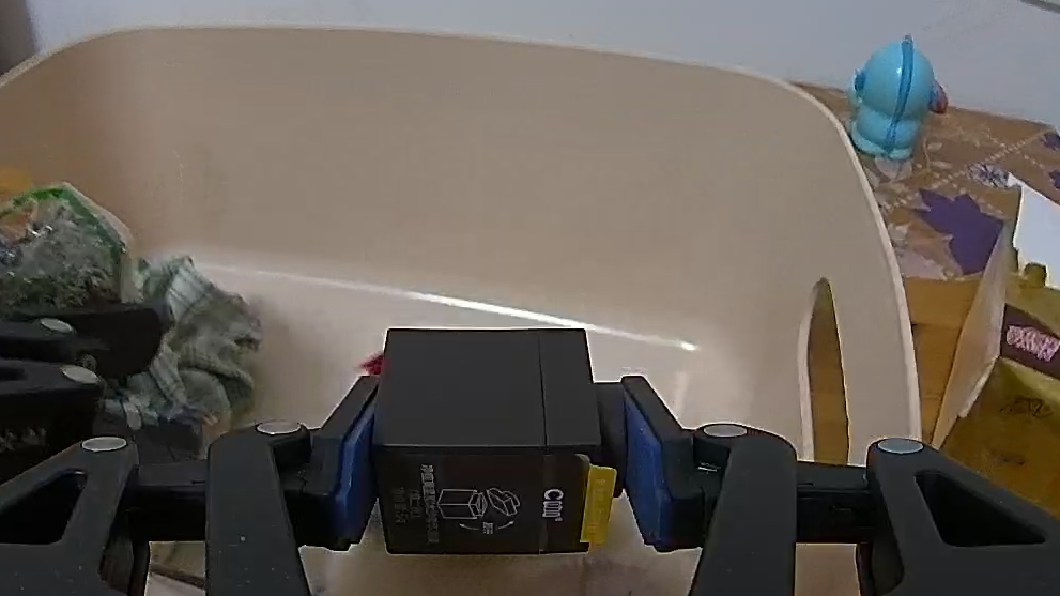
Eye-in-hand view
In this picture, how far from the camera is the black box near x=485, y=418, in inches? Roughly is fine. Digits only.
5
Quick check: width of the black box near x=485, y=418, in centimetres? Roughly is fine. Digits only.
3
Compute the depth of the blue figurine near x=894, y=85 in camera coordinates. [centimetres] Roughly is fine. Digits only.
41
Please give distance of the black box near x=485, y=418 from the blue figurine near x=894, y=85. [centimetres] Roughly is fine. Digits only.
38
